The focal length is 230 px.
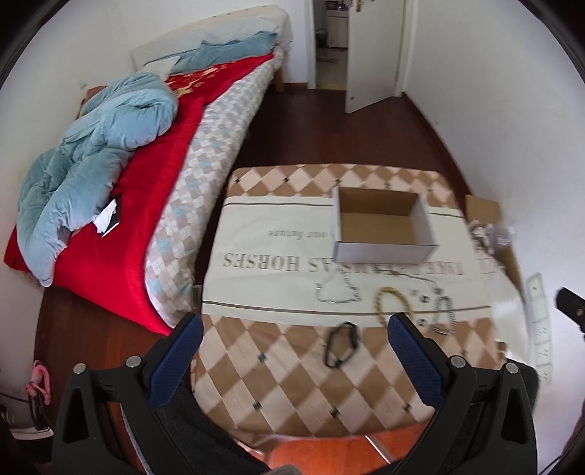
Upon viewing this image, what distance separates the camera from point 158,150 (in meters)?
0.563

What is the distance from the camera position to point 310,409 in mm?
281

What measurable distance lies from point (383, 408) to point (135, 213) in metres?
0.638

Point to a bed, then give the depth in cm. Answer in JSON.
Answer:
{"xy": [153, 175], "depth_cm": 49.5}

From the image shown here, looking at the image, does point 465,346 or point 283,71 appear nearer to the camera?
point 465,346

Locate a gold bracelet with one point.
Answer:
[389,301]

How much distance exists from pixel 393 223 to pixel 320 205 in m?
0.160

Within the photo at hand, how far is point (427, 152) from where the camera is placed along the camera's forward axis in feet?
4.121

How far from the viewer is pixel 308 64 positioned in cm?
156.5

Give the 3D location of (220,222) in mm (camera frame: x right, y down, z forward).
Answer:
(-160, -56, 467)

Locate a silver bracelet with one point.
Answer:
[444, 314]

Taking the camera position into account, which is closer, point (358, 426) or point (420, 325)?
point (358, 426)

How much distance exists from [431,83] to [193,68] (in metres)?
1.855

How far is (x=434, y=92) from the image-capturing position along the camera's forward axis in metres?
1.143

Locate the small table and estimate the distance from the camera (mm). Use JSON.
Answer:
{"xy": [292, 383], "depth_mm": 304}

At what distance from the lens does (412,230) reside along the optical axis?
1.398 feet

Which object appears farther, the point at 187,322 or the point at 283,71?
the point at 283,71

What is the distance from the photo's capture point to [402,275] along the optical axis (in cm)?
38.2

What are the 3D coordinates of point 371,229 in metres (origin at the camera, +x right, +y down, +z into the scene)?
(0.154, -0.038, 0.433)

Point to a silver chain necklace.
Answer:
(338, 290)

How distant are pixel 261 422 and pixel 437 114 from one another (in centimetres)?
192.2

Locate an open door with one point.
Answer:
(369, 54)

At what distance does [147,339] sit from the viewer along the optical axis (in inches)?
30.54
